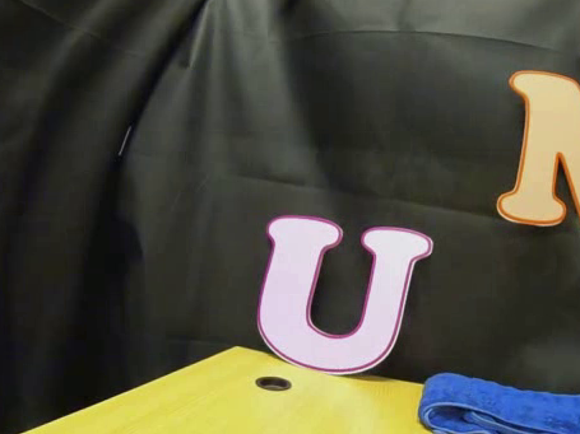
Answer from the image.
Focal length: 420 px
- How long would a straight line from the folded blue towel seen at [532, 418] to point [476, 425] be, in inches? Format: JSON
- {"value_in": 3.3}
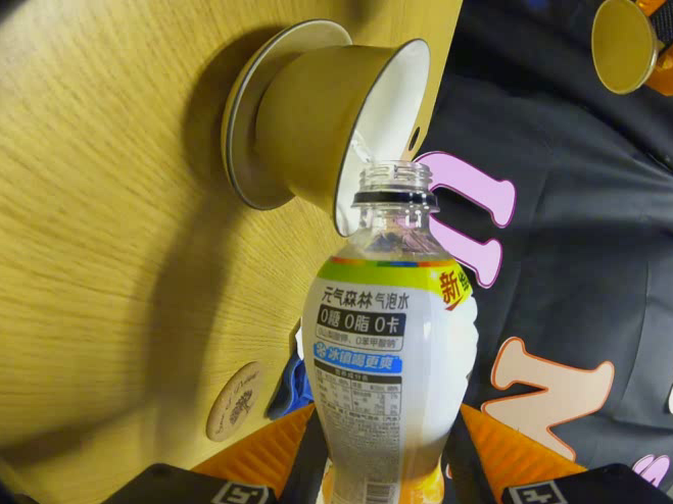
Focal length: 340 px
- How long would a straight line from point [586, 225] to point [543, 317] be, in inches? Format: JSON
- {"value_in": 11.0}
